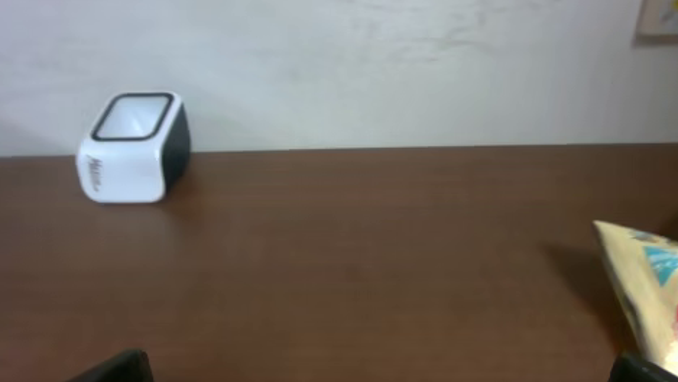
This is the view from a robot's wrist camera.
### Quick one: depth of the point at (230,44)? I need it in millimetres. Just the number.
589

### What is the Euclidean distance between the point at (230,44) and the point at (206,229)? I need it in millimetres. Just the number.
246

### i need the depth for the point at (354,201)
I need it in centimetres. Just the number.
50.6

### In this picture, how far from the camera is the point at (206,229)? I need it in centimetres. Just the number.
47.4

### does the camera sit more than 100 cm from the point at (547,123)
No.

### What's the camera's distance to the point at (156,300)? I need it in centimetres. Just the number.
38.4

